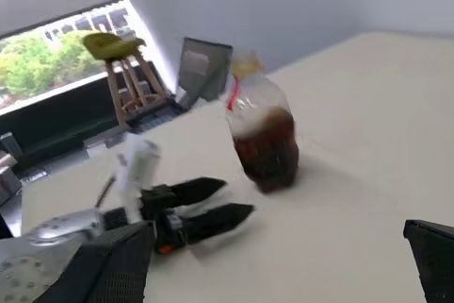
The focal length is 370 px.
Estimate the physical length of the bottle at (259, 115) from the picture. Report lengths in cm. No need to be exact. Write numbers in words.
Fifteen centimetres
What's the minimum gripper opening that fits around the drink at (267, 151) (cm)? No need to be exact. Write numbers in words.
Six centimetres
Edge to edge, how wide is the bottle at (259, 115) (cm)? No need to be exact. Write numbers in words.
Six centimetres
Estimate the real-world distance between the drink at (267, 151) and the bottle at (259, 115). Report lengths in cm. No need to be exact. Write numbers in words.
Four centimetres
